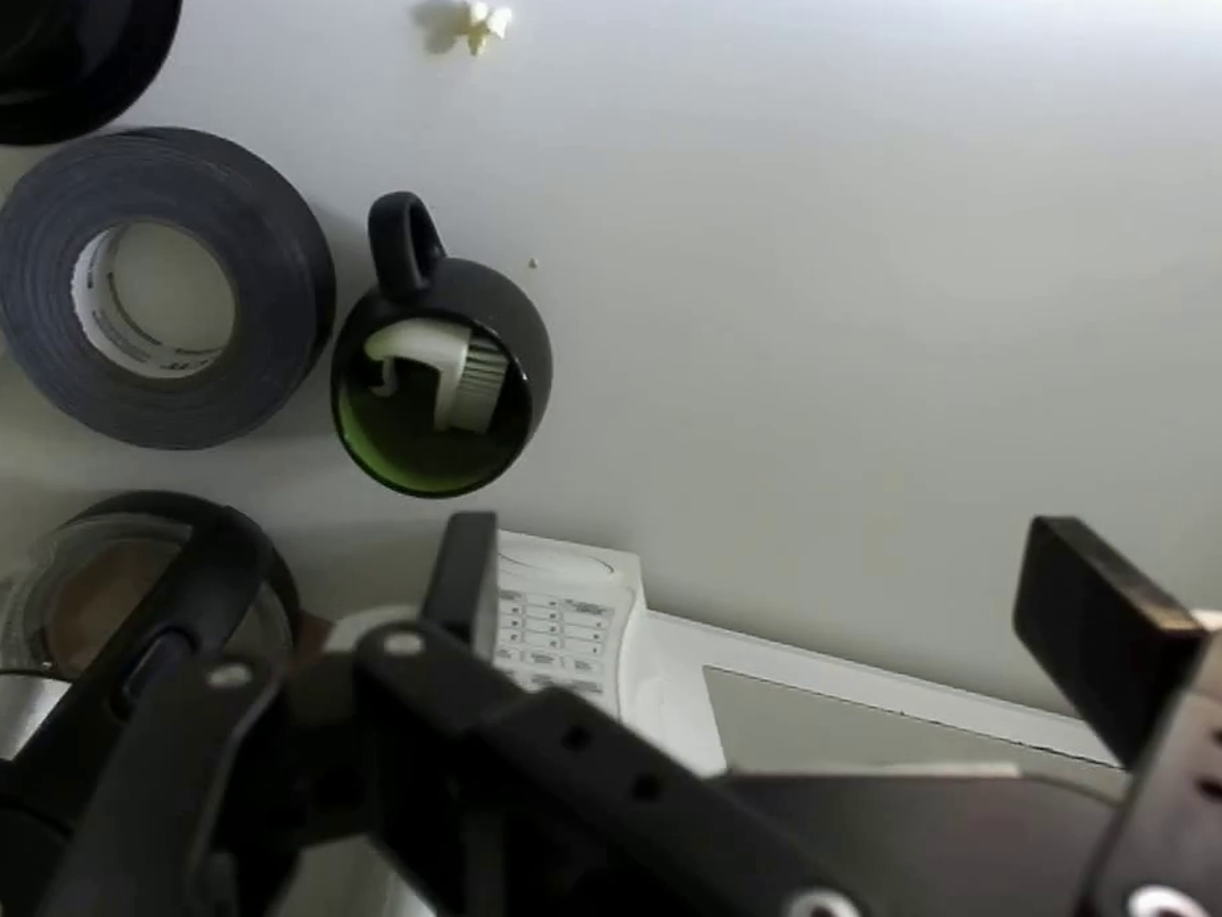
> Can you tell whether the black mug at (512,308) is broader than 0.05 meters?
Yes
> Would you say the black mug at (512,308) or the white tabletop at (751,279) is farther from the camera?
The white tabletop
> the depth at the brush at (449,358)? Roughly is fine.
0.42 meters
